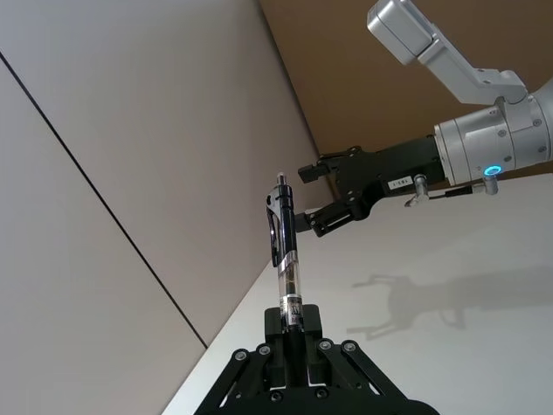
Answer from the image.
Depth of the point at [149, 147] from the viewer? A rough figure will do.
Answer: ~52cm.
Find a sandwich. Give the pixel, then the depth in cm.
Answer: I'd need a view that shows the sandwich, and this one doesn't.
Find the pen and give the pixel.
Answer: [284, 251]
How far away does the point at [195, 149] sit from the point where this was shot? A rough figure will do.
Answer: ~59cm.
